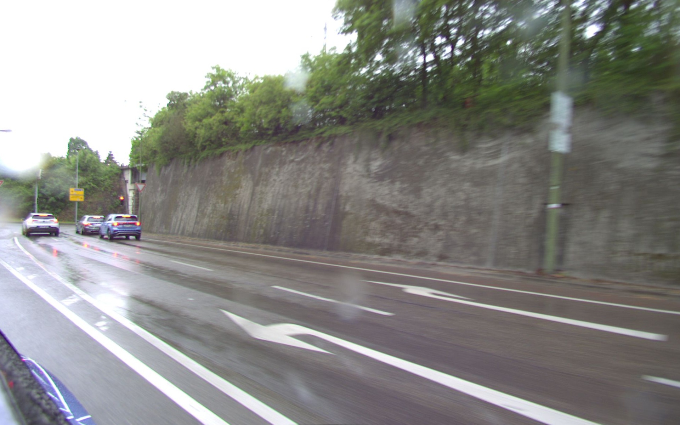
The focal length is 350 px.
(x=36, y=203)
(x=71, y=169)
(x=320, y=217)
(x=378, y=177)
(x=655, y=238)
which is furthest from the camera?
(x=71, y=169)

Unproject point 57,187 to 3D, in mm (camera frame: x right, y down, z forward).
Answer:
(-39424, -3307, 50346)

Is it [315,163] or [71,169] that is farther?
[71,169]

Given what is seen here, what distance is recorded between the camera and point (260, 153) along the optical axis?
17.8 m

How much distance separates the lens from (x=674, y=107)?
6.83 meters

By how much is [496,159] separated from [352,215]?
498 cm

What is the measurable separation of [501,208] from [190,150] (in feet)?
71.5

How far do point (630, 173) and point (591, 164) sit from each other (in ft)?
2.31

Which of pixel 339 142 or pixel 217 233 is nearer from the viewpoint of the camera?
pixel 339 142

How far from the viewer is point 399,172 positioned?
11290 millimetres

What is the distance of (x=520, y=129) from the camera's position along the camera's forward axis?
887 cm

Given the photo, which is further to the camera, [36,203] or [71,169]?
[71,169]

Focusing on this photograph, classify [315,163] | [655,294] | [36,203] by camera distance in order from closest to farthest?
[655,294] → [315,163] → [36,203]

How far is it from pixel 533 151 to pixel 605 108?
1.58 metres

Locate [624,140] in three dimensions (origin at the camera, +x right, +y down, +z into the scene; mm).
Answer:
(6019, -1436, 7347)

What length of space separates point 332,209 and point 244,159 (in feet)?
25.4

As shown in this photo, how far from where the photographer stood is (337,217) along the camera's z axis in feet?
42.2

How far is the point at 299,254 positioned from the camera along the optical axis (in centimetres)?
1317

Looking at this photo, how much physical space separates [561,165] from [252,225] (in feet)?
41.9

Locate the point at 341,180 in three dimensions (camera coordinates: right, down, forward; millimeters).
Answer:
(267, -1095, 13045)

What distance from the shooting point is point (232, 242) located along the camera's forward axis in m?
17.7

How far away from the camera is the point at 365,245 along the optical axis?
454 inches

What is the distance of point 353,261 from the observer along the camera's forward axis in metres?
11.3
